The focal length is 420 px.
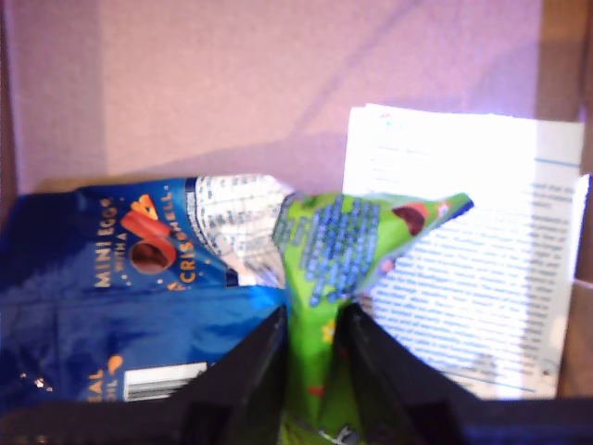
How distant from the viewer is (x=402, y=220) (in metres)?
0.102

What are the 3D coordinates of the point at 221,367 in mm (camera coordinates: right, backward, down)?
(-18, -92, 31)

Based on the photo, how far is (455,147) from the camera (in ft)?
0.475

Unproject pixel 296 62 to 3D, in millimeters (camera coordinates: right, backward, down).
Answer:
(-2, -145, -57)

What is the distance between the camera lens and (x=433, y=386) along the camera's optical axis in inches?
3.25

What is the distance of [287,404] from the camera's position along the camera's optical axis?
0.115 m

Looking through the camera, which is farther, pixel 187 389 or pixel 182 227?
pixel 182 227

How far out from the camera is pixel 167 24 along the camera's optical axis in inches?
5.71

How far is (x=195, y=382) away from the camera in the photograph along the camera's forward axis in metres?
0.086

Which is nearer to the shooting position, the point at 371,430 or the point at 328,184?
the point at 371,430

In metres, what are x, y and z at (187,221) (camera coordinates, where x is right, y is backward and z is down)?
(-0.039, -0.141, -0.002)

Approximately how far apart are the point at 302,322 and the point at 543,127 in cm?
10.8

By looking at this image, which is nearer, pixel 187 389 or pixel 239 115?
pixel 187 389

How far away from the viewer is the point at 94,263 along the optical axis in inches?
5.72

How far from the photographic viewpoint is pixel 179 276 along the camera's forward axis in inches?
5.76

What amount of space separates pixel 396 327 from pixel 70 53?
15.2 cm

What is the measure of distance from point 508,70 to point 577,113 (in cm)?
2.7

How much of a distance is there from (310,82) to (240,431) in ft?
0.366

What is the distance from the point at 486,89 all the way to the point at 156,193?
11.7 centimetres

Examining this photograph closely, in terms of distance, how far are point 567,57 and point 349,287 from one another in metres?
0.112

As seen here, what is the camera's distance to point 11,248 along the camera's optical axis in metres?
0.144
